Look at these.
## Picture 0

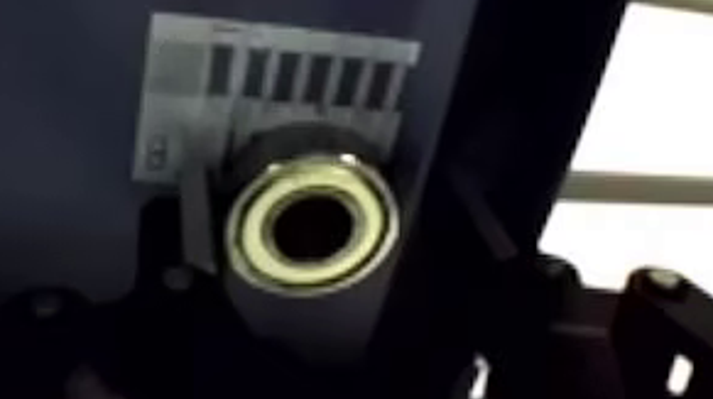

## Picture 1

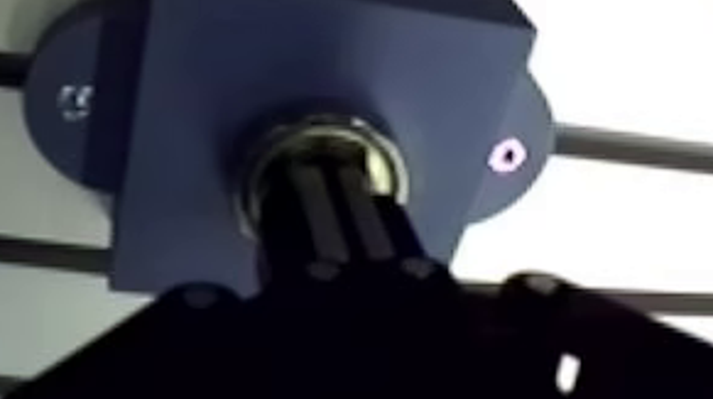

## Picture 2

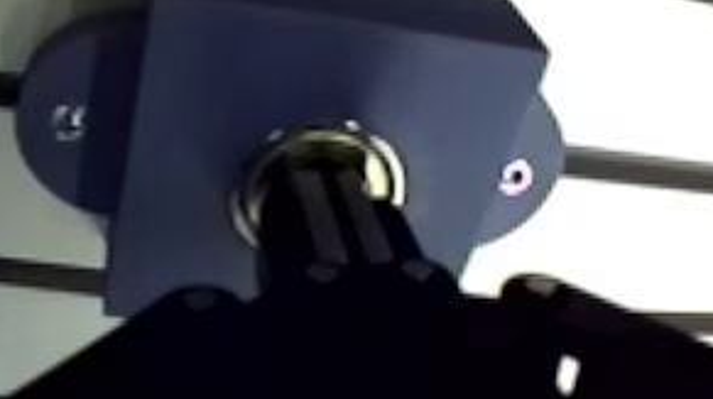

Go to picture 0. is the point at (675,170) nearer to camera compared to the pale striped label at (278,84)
nope

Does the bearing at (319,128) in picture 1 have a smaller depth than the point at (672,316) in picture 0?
nope

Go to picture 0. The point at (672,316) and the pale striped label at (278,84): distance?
8.3 centimeters

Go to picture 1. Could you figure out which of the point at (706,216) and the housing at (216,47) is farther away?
the point at (706,216)

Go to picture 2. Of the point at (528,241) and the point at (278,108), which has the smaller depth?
the point at (278,108)

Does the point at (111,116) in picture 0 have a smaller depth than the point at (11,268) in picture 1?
yep

